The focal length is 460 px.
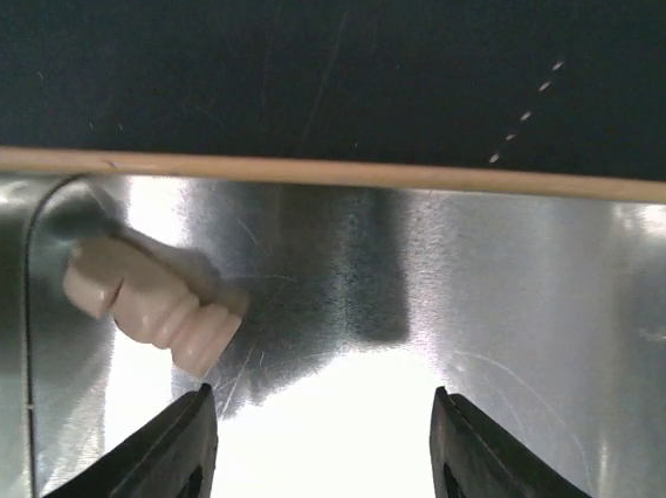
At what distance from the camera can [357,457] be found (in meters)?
0.118

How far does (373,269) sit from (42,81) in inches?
3.53

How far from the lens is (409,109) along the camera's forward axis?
112mm

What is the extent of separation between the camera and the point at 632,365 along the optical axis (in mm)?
121

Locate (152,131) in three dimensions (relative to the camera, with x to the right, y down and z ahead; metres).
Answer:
(-0.043, -0.028, 0.108)

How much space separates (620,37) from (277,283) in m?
0.103

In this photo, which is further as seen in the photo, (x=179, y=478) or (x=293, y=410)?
(x=293, y=410)

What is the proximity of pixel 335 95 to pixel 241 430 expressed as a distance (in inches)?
3.41

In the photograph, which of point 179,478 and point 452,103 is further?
point 452,103

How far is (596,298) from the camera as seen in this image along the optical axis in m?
0.118

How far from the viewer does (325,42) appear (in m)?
0.109

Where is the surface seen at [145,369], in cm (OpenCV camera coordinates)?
(-4.7, 3.0, 11.2)

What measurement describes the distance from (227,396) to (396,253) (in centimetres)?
5.6

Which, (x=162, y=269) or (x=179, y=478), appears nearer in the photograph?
(x=179, y=478)

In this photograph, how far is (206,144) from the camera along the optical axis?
0.358ft

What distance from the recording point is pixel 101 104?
0.106m

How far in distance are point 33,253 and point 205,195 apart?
4.3cm

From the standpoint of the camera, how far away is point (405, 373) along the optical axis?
11.7 cm

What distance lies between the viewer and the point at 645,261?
0.389 ft

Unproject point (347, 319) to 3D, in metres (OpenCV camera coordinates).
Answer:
(0.003, 0.018, 0.115)
